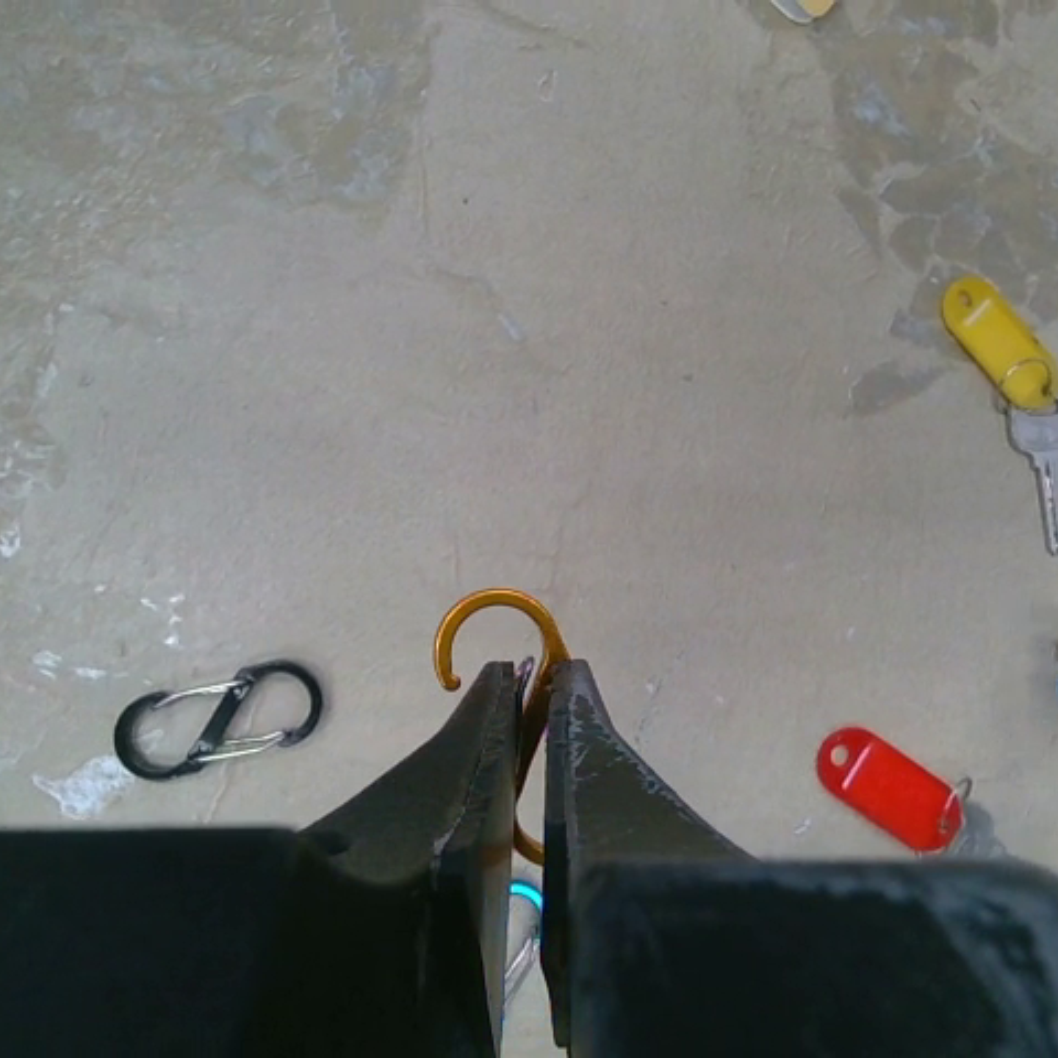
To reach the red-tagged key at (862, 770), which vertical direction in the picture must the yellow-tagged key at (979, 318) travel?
down

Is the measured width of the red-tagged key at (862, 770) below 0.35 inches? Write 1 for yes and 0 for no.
0

